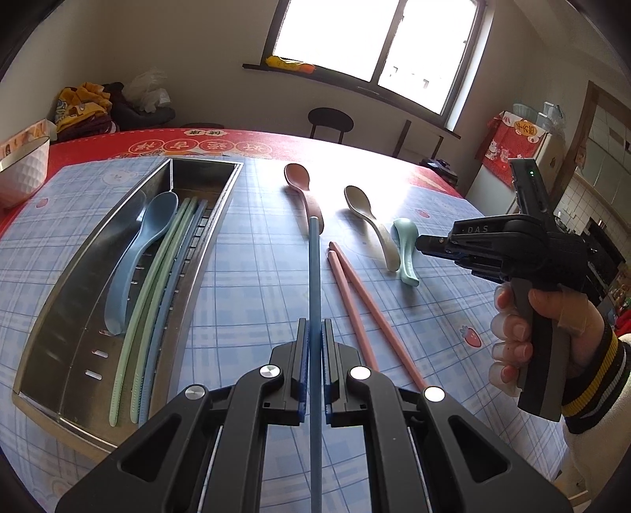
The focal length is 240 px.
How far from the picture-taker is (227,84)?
2.970 ft

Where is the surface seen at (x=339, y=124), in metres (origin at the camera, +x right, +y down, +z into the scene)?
(0.138, -0.733, 1.141)

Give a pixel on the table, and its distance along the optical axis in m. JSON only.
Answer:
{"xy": [256, 276], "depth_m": 0.190}

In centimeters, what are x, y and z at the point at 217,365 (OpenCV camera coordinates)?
(-5.8, 6.2, 12.9)

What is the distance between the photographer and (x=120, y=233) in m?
0.15

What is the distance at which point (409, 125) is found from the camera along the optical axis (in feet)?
4.33

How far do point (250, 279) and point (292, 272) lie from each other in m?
0.04

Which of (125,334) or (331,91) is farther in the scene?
(331,91)

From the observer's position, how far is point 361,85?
1178 mm

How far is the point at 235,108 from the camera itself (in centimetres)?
101.0

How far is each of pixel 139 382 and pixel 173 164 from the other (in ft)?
0.77

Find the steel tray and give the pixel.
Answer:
[79,316]

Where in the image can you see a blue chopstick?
(314, 276)

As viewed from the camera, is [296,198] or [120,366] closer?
[120,366]

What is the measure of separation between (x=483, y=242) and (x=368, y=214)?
164mm

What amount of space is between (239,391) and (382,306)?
0.16 metres

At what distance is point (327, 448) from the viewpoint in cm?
10.7

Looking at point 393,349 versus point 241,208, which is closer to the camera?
point 393,349

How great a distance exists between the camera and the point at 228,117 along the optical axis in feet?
3.38

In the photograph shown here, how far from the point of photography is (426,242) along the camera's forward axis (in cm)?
24.1
